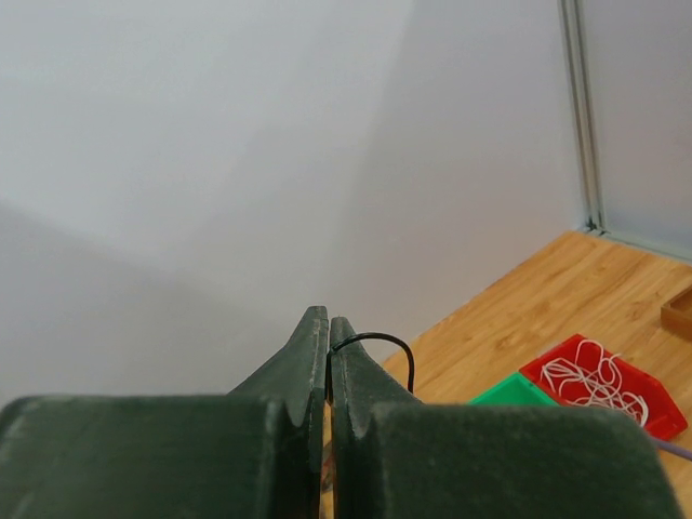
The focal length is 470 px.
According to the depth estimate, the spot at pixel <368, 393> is 8.4 centimeters from the camera.
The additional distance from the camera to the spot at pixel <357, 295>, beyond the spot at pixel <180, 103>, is 24.2 centimeters.
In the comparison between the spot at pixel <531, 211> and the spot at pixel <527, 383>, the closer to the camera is the spot at pixel <527, 383>.
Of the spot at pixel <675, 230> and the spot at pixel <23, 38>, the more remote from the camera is the spot at pixel <675, 230>.
